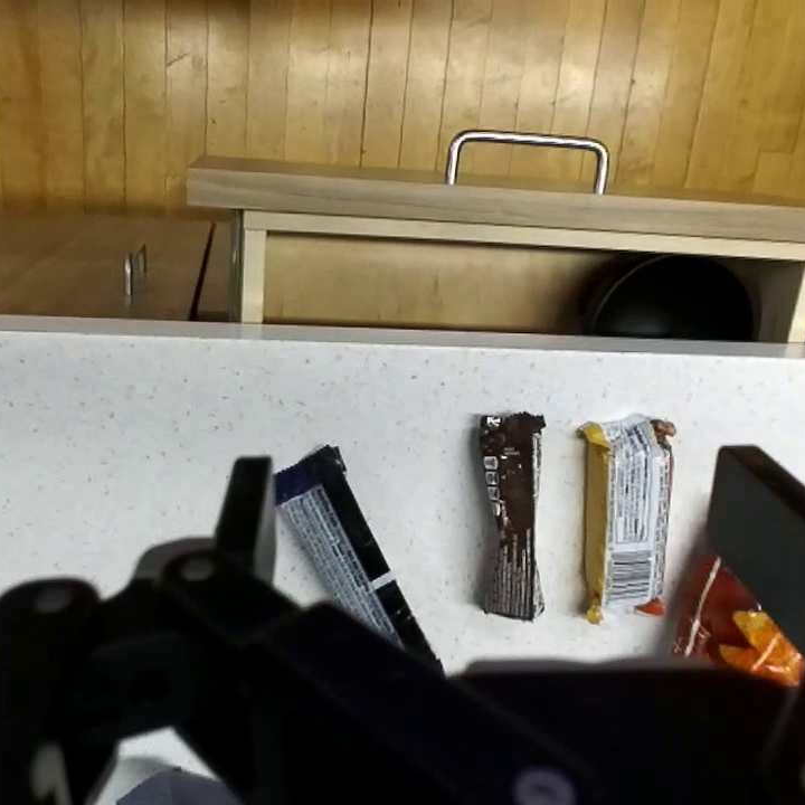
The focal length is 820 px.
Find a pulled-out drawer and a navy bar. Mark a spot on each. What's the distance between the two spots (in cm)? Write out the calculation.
Pulled-out drawer: pixel (379, 196), depth ≈ 43.4 cm
Navy bar: pixel (352, 564), depth ≈ 45.7 cm
Gap across the image ≈ 20.0 cm
Depth gap = 45.7 - 43.4 = 2.3 cm
Distance = √(gap across the image² + depth gap²) = √(20.0² + 2.3²) = 20.1 cm
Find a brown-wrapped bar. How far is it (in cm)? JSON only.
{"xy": [513, 514], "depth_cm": 45.9}
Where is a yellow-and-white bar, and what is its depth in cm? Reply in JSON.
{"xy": [631, 521], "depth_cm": 47.7}
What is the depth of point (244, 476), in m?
0.146
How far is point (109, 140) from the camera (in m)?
1.197
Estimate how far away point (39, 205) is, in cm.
121.2
